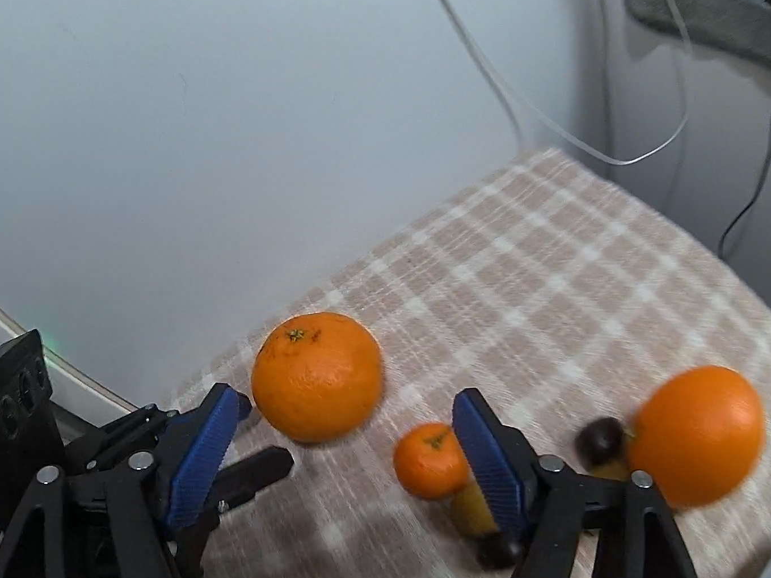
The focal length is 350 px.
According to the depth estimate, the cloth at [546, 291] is 19.0 cm from the camera.
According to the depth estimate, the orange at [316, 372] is 16.1 cm from the camera.
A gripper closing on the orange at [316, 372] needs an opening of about 6.9 cm.
